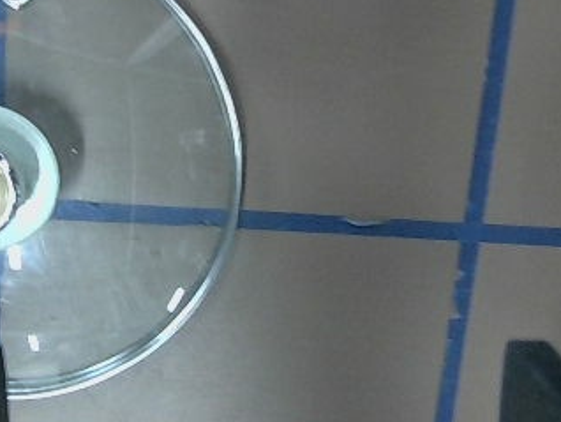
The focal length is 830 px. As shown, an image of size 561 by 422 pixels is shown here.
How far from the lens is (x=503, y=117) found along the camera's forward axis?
411mm

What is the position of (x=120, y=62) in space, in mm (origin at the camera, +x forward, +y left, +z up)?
(387, 76, 71)

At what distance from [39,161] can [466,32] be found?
0.209 m

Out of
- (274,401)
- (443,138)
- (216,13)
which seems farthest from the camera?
(274,401)

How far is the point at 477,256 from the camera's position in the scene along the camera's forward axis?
428 millimetres

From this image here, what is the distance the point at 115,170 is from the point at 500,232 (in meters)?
0.194

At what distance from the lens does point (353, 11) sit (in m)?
0.392

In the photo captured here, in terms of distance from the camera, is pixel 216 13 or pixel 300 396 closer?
pixel 216 13

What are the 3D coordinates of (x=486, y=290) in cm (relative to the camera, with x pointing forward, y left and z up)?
(43.3, -10.3, -4.0)

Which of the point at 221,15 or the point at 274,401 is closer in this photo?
the point at 221,15

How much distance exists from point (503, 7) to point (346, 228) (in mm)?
129

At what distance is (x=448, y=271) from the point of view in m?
0.429

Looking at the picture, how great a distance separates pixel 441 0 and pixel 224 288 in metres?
0.175

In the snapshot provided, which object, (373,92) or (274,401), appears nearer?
(373,92)

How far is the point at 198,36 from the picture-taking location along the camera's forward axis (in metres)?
0.385

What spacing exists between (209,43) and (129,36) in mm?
38

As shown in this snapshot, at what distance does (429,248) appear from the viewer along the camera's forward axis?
1.394ft

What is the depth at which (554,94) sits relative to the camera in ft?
1.345

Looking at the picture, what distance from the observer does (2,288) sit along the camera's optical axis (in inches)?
16.15

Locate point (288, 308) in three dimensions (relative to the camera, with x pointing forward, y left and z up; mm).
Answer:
(426, -4, -49)

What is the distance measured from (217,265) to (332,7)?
137 millimetres

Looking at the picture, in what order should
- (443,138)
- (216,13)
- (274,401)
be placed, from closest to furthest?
(216,13), (443,138), (274,401)

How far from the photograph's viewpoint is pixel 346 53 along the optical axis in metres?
0.396
